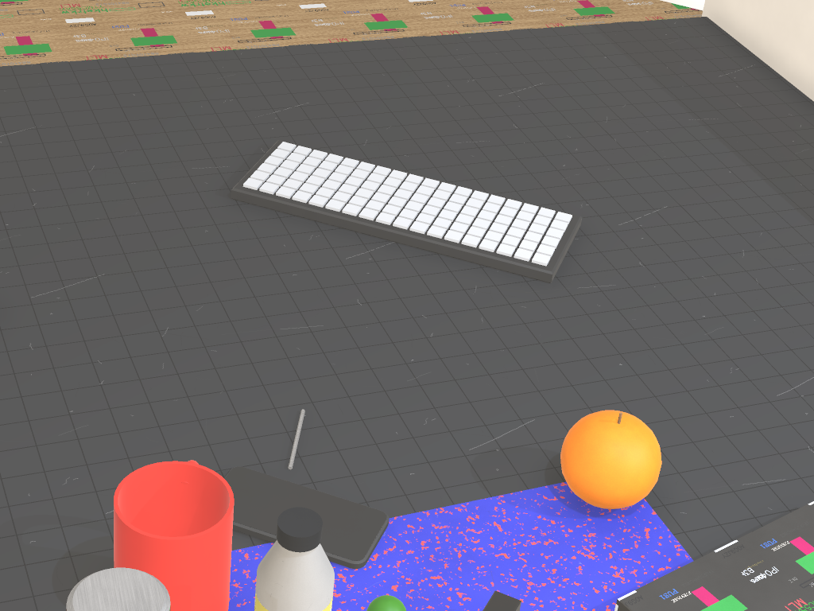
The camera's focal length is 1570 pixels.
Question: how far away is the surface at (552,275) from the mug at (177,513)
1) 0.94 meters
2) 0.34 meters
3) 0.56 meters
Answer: 3

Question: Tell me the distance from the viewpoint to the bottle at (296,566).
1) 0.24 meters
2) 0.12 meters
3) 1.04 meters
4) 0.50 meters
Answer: 3

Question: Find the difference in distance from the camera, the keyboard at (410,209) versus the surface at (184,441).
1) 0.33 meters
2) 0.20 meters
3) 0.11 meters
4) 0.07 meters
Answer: 1

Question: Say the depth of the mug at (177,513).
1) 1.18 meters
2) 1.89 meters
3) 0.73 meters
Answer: 1

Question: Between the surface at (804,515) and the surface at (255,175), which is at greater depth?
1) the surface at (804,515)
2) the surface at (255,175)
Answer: 2

